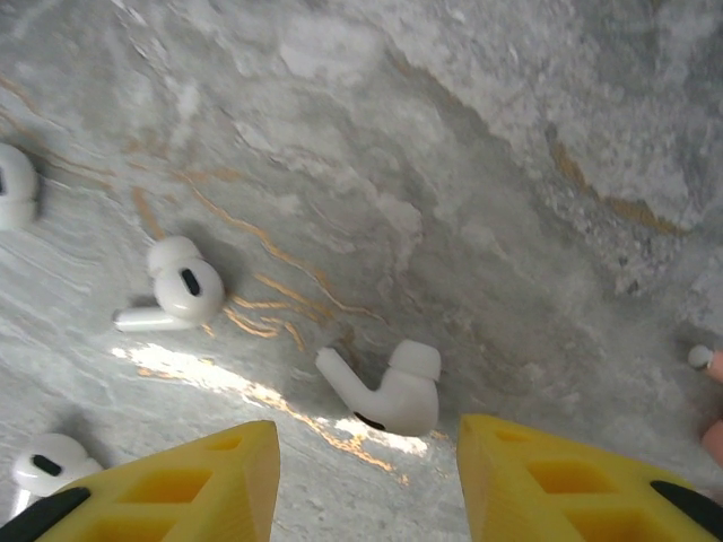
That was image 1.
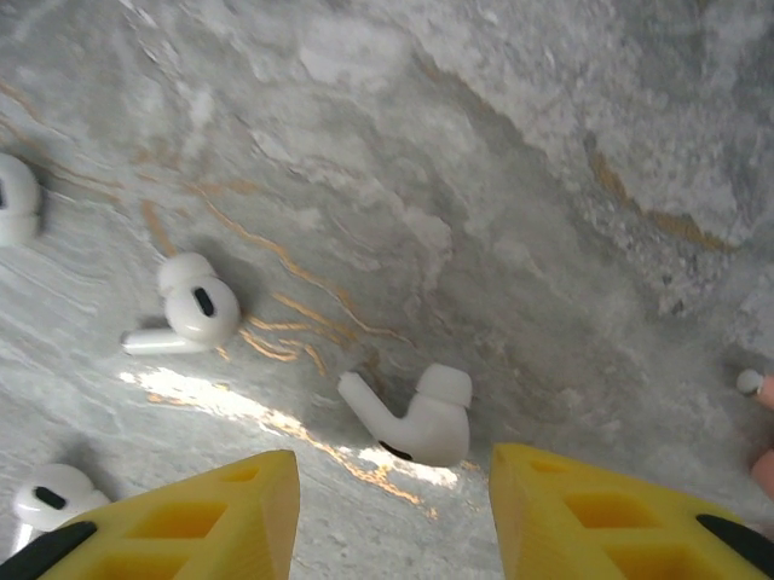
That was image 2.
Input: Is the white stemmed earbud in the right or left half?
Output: left
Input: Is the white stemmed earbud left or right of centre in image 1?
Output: left
